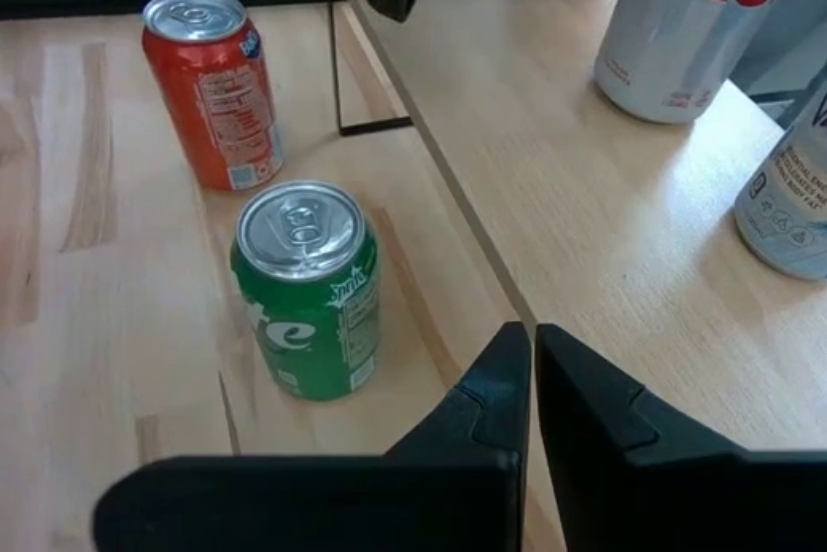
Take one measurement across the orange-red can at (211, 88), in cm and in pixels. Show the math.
Real span ≈ 6.3 cm
Edges: (168, 106), (264, 68)
Span in pixels = √((264 − 168)² + (106 − 68)²) = 103 px
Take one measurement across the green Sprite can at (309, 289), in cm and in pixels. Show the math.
Real span ≈ 5.9 cm
Edges: (248, 311), (379, 266)
Span in pixels = √((379 − 248)² + (311 − 266)²) = 139 px
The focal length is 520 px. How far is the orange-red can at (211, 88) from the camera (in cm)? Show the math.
Depth = focal length × real span / span in pixels = 520 × 6.3 / 103 = 31.8 cm
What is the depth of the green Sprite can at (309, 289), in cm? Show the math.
Depth = focal length × real span / span in pixels = 520 × 5.9 / 139 = 22.1 cm
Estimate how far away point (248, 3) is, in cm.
52.3
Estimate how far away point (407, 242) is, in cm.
37.9
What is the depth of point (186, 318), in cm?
31.5
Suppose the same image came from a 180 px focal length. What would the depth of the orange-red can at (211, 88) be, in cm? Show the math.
Depth = focal length × real span / span in pixels = 180 × 6.3 / 103 = 11.0 cm
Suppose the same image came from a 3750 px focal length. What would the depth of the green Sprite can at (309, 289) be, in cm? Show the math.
Depth = focal length × real span / span in pixels = 3750 × 5.9 / 139 = 159.2 cm
